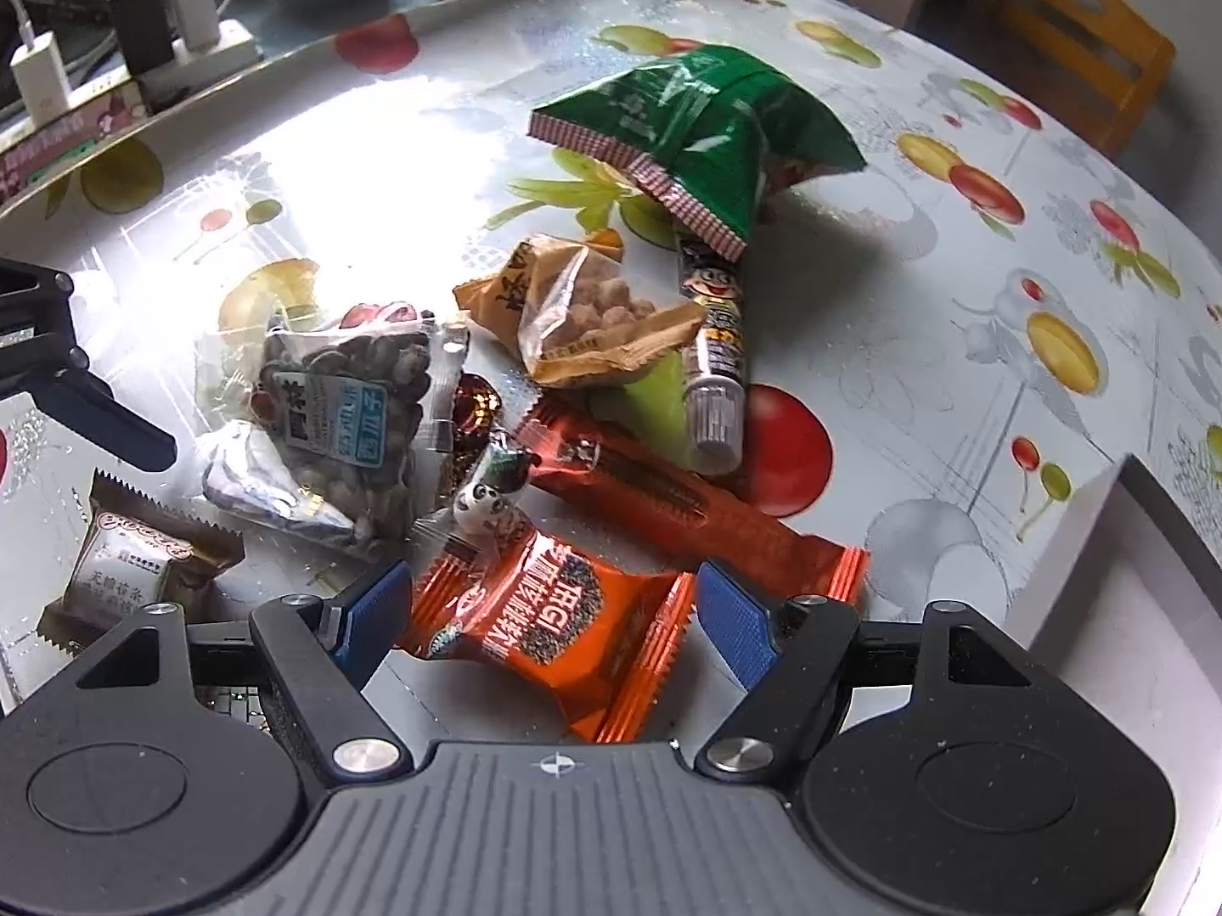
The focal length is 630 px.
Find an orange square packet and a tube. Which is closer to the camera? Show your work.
Orange square packet: at (560, 625), depth ≈ 16.0 cm
Tube: at (717, 362), depth ≈ 21.3 cm
Comparison: 16.0 < 21.3
Closer: orange square packet
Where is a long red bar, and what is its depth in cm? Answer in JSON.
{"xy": [679, 506], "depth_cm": 18.9}
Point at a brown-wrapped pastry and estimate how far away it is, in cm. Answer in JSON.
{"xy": [119, 574], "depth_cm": 14.3}
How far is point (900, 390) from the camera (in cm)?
23.6
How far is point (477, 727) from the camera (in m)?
0.16
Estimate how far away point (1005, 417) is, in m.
0.23
